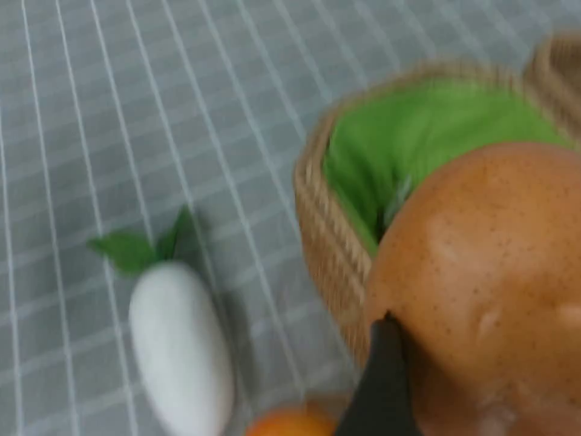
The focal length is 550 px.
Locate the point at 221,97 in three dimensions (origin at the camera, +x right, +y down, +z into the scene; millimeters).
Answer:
(-72, -126, 581)

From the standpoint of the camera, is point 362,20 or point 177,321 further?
point 362,20

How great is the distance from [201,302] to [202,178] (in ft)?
0.481

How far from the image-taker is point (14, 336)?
450mm

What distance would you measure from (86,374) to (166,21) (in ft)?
1.398

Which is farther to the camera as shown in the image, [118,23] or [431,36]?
[118,23]

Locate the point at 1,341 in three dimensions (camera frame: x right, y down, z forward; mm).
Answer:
(-226, 97, 449)

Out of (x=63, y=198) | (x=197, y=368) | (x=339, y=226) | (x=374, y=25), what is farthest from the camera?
(x=374, y=25)

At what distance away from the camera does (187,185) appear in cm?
51.7

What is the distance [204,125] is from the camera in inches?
22.03

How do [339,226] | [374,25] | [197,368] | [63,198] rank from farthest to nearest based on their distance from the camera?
[374,25]
[63,198]
[197,368]
[339,226]

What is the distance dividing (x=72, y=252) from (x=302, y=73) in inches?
11.29

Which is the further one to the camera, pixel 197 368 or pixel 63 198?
pixel 63 198

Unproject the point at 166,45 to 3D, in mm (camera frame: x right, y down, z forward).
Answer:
(-140, -195, 641)

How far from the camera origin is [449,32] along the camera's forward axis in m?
0.588

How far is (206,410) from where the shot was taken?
37.3 cm

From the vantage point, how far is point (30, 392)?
0.422 meters

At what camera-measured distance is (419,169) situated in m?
0.402

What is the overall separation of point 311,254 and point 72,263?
0.218 m

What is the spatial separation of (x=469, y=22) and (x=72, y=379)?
1.702 ft

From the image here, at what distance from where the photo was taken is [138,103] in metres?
0.591

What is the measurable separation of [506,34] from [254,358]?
424 millimetres

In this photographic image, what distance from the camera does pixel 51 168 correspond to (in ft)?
1.814
